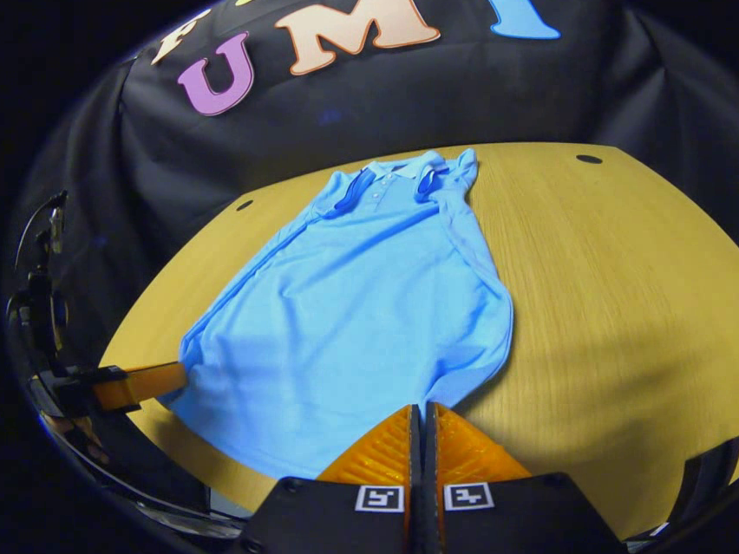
- How far away does the surface at x=631, y=205 sit from the point where this was shot?
A) 113.8 centimetres
B) 23.9 centimetres
C) 67.6 centimetres
D) 40.2 centimetres
- B) 23.9 centimetres
- Need the farther of the surface at x=397, y=208 and the surface at x=355, y=100 from the camera.
A) the surface at x=355, y=100
B) the surface at x=397, y=208
- A) the surface at x=355, y=100
- Could you estimate how far the surface at x=610, y=373 is from the camera?
A) 2.6 centimetres
B) 27.3 centimetres
C) 5.7 centimetres
D) 12.5 centimetres
- D) 12.5 centimetres
